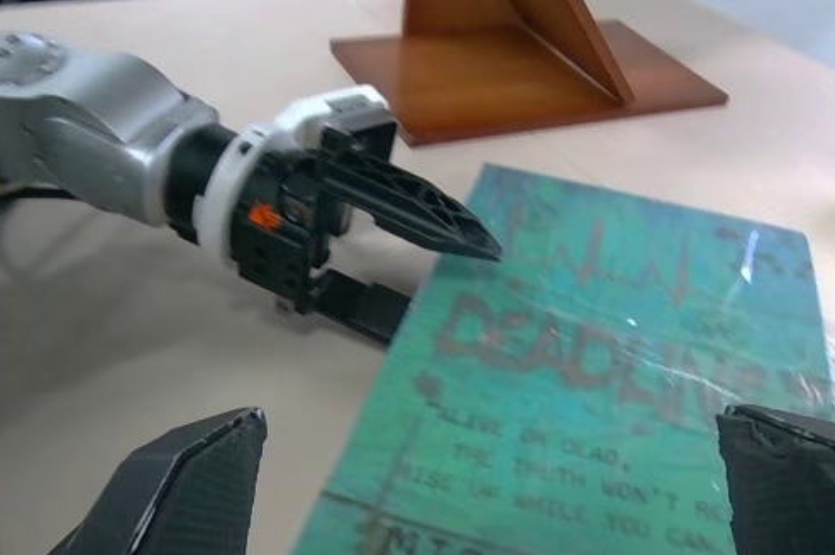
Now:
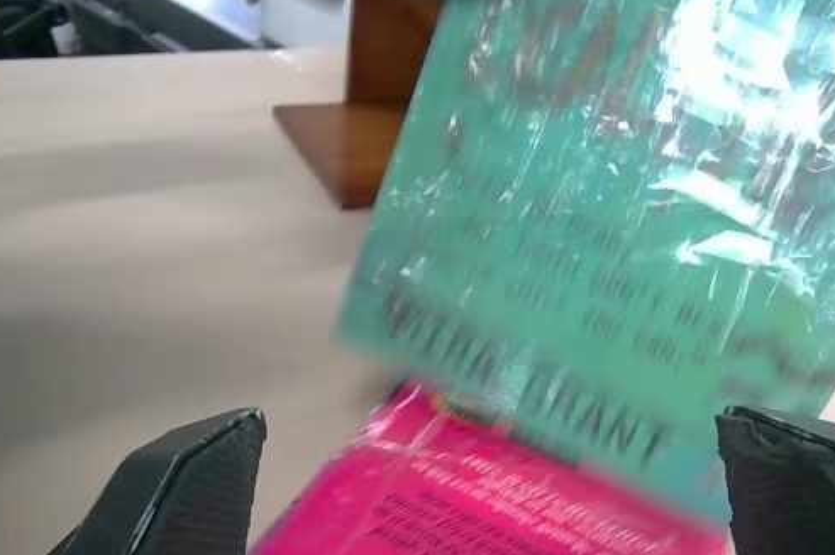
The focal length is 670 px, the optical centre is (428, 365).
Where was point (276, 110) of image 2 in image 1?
[332, 45]
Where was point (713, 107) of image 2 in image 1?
moved
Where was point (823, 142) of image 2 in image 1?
moved
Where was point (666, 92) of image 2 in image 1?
moved
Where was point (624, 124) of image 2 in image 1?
moved
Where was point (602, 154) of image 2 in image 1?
moved
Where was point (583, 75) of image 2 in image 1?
moved
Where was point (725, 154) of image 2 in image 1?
moved
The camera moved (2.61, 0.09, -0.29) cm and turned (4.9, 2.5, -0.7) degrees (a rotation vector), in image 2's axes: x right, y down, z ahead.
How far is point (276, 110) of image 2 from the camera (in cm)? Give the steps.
Same point in image 1: (332, 45)
Lens distortion: small
With the camera's turn undone = (332, 45) rotated by (-4.9, -2.5, 0.7) degrees = (309, 110)
Parallax in x = 309 - 276 = 33 px
Pixels from centre = 309 - 428 = -119 px
Depth = (focal length * move right - pixels from centre * move ahead) / parallax = (670 * 2.61 - (-119) * (-0.29)) / 33 = (1748.7 - 34.51) / 33 = 1714.19 / 33 = 51.9 cm
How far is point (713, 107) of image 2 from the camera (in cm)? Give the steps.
Same point in image 1: it moved, so can't triangulate
Depth by eye ≈ 19.0 cm
